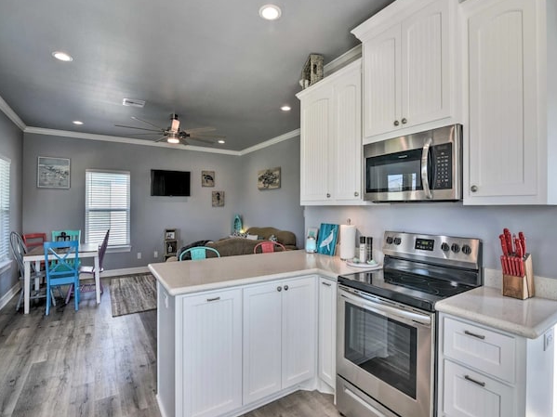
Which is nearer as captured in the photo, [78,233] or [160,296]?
[160,296]

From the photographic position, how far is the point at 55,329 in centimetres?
341

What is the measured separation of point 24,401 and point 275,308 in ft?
6.36

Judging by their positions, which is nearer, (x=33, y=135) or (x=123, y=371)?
(x=123, y=371)

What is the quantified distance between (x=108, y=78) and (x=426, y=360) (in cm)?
387

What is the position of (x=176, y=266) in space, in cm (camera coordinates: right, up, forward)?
(-78, -44, 226)

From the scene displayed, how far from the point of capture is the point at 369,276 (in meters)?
2.01

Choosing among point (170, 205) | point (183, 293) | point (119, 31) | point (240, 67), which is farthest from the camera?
point (170, 205)

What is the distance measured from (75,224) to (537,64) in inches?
264

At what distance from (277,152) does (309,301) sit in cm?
443

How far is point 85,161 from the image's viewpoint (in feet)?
18.9

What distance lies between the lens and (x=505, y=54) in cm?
148

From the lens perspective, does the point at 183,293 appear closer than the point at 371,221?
Yes

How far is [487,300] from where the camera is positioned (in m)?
1.49

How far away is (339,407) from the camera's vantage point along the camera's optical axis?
79.5 inches

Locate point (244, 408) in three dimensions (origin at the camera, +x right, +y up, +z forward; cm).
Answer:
(-23, -136, 202)

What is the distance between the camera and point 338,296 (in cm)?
203

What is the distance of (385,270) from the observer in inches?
87.1

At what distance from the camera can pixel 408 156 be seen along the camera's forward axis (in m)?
1.89

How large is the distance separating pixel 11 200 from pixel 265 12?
486 cm

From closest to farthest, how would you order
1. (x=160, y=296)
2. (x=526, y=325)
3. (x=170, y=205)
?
1. (x=526, y=325)
2. (x=160, y=296)
3. (x=170, y=205)

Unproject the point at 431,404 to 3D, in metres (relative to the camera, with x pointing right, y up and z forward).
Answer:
(0.76, -0.97, 1.47)

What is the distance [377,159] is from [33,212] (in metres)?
6.03
